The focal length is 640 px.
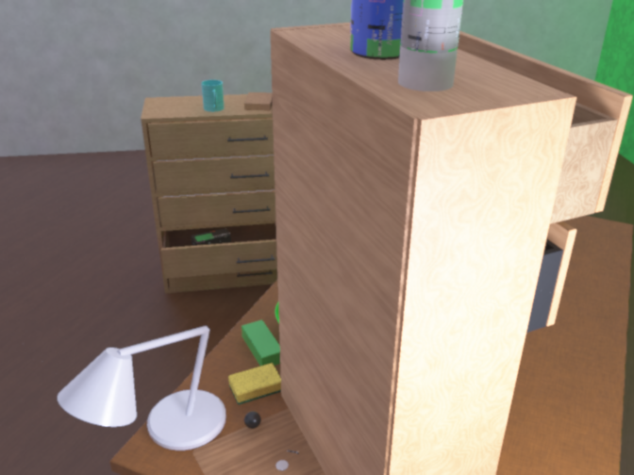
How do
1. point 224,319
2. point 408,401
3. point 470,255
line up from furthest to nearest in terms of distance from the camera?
1. point 224,319
2. point 408,401
3. point 470,255

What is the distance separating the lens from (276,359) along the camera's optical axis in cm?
131.6

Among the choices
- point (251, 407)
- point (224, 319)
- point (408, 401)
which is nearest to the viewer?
point (408, 401)

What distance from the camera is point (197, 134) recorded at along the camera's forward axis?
8.577 feet

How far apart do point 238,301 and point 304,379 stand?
73.81 inches

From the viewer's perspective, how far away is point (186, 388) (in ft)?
4.153

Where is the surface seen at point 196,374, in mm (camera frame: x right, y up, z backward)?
(-214, -245, -1154)

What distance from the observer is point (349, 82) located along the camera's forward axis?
70.5 cm

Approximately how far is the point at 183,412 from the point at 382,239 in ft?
2.152

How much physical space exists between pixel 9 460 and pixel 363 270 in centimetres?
188.6

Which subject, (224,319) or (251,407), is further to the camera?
(224,319)

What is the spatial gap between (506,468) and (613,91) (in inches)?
26.57

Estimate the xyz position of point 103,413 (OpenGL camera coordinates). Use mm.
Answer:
(-317, -262, -970)

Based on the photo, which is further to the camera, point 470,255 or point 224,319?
point 224,319

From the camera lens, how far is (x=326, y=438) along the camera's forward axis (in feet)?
3.409

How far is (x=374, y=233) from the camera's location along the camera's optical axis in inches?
28.51

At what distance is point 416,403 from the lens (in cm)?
78.8

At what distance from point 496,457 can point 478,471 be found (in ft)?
0.110

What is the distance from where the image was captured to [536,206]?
710mm

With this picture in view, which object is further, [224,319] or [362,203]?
[224,319]

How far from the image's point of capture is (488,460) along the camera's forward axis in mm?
923

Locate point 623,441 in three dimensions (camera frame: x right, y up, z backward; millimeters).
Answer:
(1077, -719, -2210)

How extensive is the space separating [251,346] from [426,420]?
60.2 centimetres
